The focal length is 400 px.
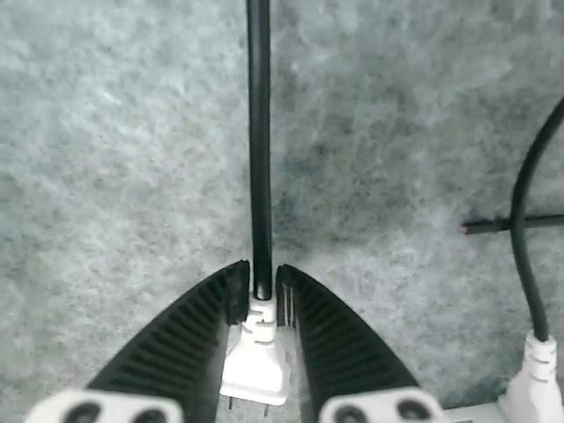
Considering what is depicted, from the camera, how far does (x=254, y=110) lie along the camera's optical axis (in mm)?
101

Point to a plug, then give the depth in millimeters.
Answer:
(256, 358), 125 millimeters

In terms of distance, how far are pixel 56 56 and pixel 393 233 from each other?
0.11 m

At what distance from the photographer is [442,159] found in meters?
0.12

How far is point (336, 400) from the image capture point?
7.7 cm

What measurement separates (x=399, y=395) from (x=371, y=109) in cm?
7.3

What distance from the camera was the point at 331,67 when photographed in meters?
0.11

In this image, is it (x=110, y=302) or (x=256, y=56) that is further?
(x=110, y=302)

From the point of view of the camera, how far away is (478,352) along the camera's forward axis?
147mm

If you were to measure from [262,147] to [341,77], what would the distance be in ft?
0.10

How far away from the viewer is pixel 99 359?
0.502 ft

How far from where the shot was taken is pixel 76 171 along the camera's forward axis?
122 mm

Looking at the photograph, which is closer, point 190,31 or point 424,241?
point 190,31

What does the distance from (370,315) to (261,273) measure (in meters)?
0.05

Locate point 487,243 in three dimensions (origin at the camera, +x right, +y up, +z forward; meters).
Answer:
(0.063, -0.010, 0.128)

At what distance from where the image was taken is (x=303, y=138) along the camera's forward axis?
116mm

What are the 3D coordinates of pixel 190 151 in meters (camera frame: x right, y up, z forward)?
(-0.030, 0.018, 0.118)

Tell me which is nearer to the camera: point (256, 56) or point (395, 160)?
point (256, 56)
